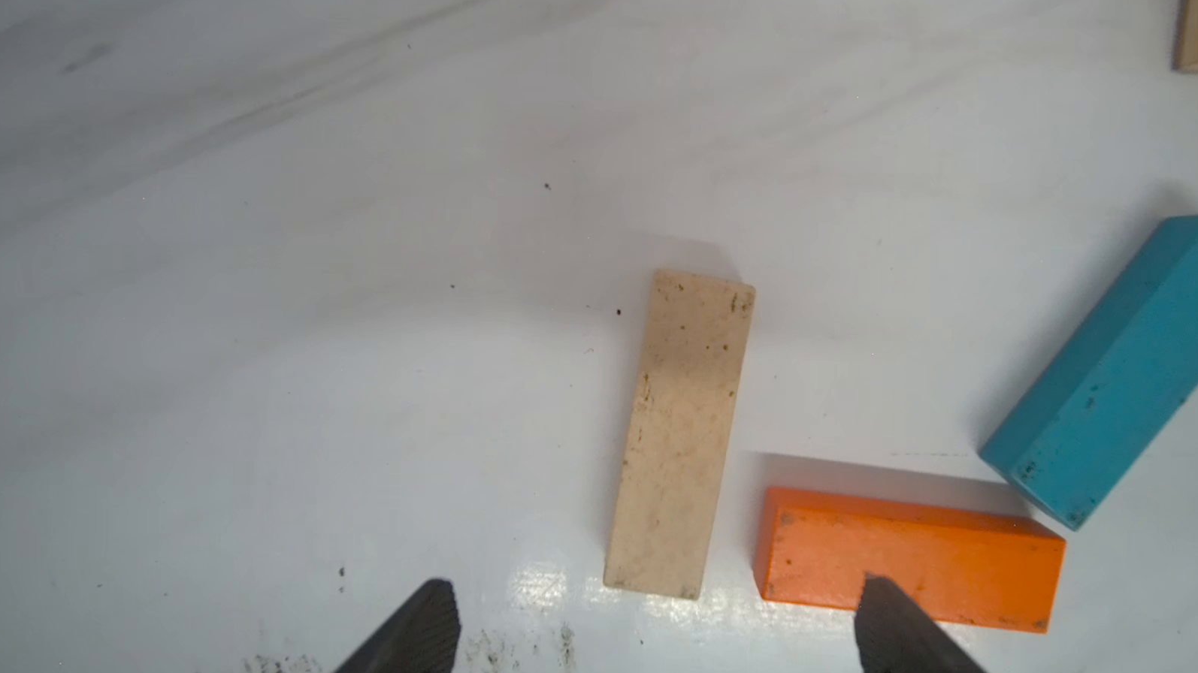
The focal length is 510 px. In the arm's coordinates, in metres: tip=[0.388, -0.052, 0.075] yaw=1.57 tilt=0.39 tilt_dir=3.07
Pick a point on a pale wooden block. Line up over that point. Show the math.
Pale wooden block: at (677, 434)
Where the gripper would land: (655, 495)
Offset right in the picture ≈ 0.006 m
Offset up in the picture ≈ 0.017 m
Picture right, in the arm's axes = (cos(yaw), sin(yaw)) = (cos(1.57), sin(1.57)) = (0.001, 1.000)
Picture up, in the arm's axes = (-sin(yaw), cos(yaw)) = (-1.000, 0.001)
Move = offset right · picture right + offset up · picture up = 0.006 · (0.001, 1.000) + 0.017 · (-1.000, 0.001) = (-0.017, 0.006) m
New position = tip + move = (0.388, -0.052) + (-0.017, 0.006) = (0.371, -0.046) m
Length of the move = √((-0.017)² + 0.006²) = 0.018 m
Lined up already (within 0.02 m)? 0.018 < 0.02, so yes
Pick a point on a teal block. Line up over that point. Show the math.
Teal block: at (1132, 369)
Where the gripper would land: (655, 495)
Offset right in the picture ≈ 0.138 m
Offset up in the picture ≈ 0.033 m
Picture right, in the arm's axes = (cos(yaw), sin(yaw)) = (cos(1.57), sin(1.57)) = (0.001, 1.000)
Picture up, in the arm's axes = (-sin(yaw), cos(yaw)) = (-1.000, 0.001)
Move = offset right · picture right + offset up · picture up = 0.138 · (0.001, 1.000) + 0.033 · (-1.000, 0.001) = (-0.033, 0.138) m
New position = tip + move = (0.388, -0.052) + (-0.033, 0.138) = (0.355, 0.086) m
Length of the move = √((-0.033)² + 0.138²) = 0.142 m
Lined up already (within 0.02 m)? 0.142 ≥ 0.02, so no
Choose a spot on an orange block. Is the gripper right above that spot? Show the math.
Orange block: at (912, 559)
Where the gripper would land: (655, 495)
Offset right in the picture ≈ 0.076 m
Offset up in the picture ≈ -0.021 m
Picture right, in the arm's axes = (cos(yaw), sin(yaw)) = (cos(1.57), sin(1.57)) = (0.001, 1.000)
Picture up, in the arm's axes = (-sin(yaw), cos(yaw)) = (-1.000, 0.001)
Move = offset right · picture right + offset up · picture up = 0.076 · (0.001, 1.000) + (-0.021) · (-1.000, 0.001) = (0.021, 0.076) m
New position = tip + move = (0.388, -0.052) + (0.021, 0.076) = (0.409, 0.024) m
Length of the move = √(0.021² + 0.076²) = 0.079 m
Lined up (within 0.02 m)? 0.079 ≥ 0.02, so no
